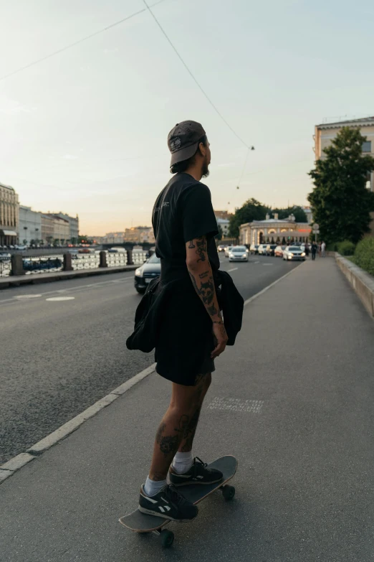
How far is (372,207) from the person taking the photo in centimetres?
5122

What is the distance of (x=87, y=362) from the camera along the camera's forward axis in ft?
21.1

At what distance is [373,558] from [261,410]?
6.96ft

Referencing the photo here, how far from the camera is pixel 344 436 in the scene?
12.4ft

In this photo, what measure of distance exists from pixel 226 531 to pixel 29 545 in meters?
0.96

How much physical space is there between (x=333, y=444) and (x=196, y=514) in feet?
4.88

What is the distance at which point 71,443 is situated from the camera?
142 inches

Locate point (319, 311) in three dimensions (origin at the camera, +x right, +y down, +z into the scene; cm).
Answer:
(294, 68, 1094)

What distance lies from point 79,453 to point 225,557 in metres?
1.47

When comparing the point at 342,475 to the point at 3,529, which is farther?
the point at 342,475

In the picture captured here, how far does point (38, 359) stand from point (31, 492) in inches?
151

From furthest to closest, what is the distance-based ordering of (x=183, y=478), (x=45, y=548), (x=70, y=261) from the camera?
(x=70, y=261) → (x=183, y=478) → (x=45, y=548)

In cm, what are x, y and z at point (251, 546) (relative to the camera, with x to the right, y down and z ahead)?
(31, 126, 236)

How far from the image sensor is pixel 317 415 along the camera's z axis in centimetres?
425

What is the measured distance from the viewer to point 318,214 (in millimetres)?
52344

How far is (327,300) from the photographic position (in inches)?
520

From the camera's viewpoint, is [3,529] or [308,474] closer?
[3,529]

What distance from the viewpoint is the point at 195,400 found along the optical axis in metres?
2.61

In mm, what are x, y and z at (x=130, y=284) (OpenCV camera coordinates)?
(-2200, 140, 19344)

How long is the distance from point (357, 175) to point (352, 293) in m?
40.6

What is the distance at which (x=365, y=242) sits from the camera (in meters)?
21.2

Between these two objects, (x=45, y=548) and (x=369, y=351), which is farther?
(x=369, y=351)

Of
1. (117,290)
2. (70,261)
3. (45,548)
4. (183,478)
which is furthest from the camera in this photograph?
(70,261)
